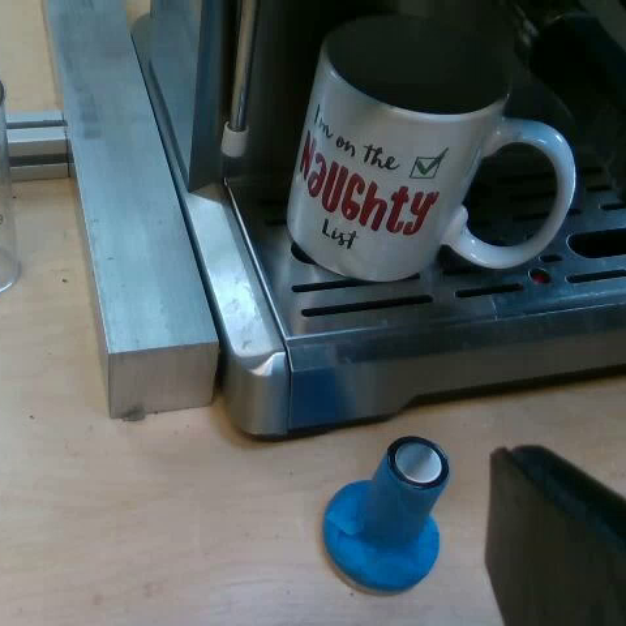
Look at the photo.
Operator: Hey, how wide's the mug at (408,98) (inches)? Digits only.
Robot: 5
